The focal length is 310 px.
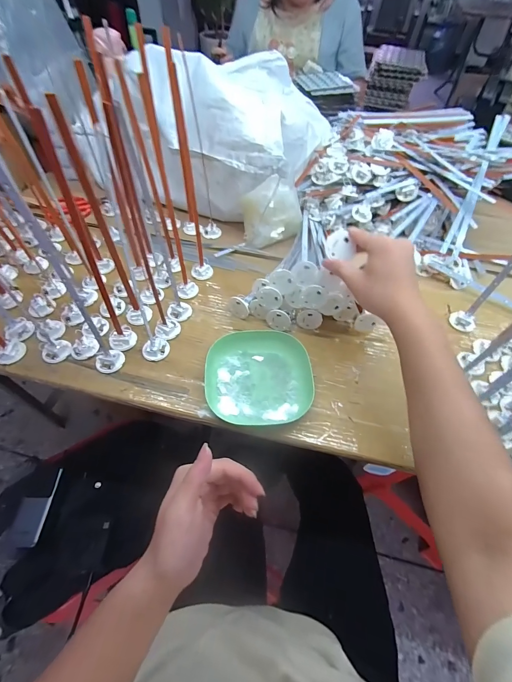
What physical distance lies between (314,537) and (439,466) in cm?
41.4

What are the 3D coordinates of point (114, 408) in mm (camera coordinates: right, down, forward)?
(-569, 271, 1232)

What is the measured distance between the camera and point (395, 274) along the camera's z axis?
32.4 centimetres

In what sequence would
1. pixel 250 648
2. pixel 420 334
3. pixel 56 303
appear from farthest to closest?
pixel 56 303
pixel 250 648
pixel 420 334

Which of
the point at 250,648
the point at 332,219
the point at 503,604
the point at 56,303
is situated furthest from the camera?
the point at 332,219

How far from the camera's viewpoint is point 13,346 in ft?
1.463

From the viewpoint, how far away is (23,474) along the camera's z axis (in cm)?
63.0

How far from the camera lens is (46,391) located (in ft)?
3.706

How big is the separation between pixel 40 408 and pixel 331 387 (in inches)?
46.27

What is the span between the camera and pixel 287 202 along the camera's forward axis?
22.01 inches

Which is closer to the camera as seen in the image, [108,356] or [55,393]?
[108,356]

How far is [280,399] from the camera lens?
41.6 cm

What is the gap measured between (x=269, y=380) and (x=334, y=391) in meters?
0.094

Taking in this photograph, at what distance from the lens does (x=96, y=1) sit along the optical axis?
5.150 feet

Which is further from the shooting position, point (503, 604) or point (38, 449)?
point (38, 449)

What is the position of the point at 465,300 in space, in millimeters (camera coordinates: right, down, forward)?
(358, -69, 520)

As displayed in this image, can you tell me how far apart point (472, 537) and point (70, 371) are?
0.488m

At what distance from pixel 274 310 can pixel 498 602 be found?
374mm

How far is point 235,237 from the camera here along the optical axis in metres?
0.648

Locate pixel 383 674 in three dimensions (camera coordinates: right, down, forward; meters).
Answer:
(0.181, 0.473, 0.435)

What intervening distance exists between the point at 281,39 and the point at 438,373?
140.2 centimetres

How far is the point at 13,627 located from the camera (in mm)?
505

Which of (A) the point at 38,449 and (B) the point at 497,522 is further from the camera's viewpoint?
(A) the point at 38,449
